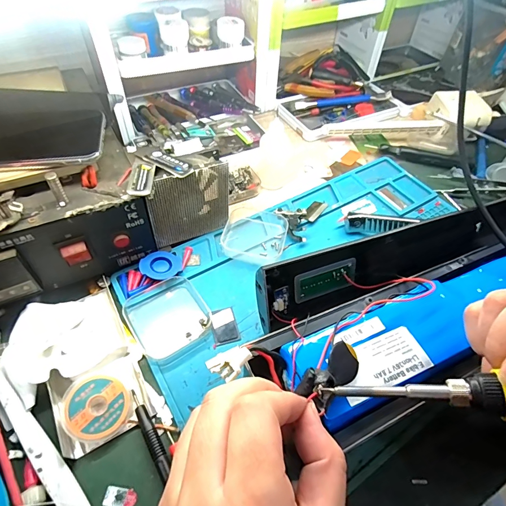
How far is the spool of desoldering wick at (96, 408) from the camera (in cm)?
23.9
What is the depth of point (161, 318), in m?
0.282
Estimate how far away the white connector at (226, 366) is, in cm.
20.4
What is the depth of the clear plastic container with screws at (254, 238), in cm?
35.0
